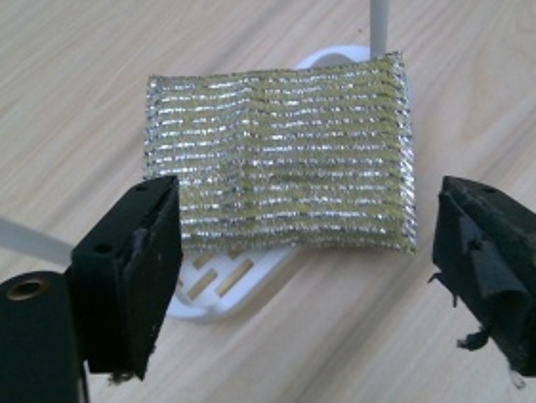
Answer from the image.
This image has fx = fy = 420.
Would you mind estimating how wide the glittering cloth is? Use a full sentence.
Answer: Edge to edge, the glittering cloth spans 8.0 cm.
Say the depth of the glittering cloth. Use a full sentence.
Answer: The camera's distance to the glittering cloth comes out to 18.4 cm.
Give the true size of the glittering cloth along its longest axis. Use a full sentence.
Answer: The overall length of the glittering cloth works out to 12.1 cm.
